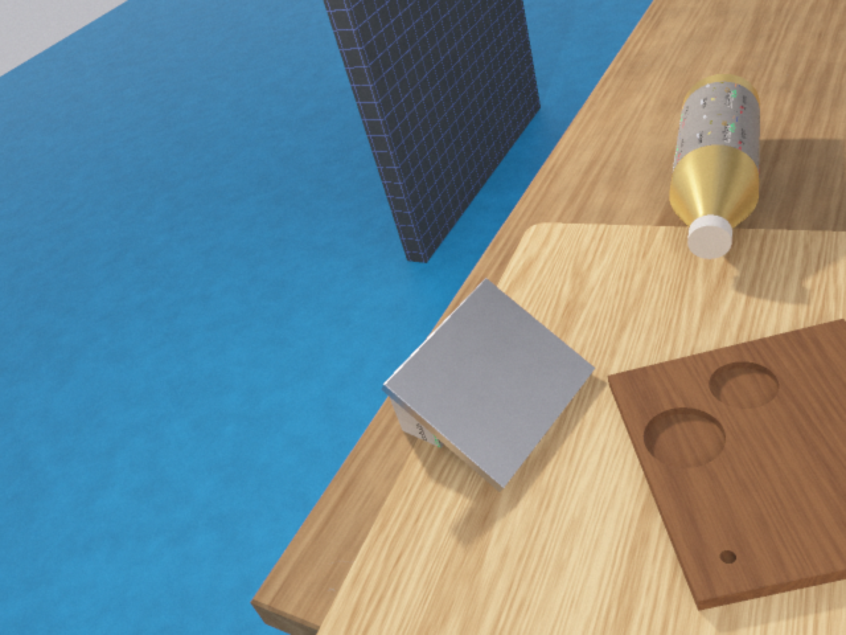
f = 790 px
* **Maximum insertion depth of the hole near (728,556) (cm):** 0.4 centimeters
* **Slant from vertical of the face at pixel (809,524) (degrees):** 90 degrees
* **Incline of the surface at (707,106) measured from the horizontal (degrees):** 13 degrees
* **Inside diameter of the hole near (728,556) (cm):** 0.8 centimeters
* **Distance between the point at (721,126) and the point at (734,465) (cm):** 29.8 centimeters
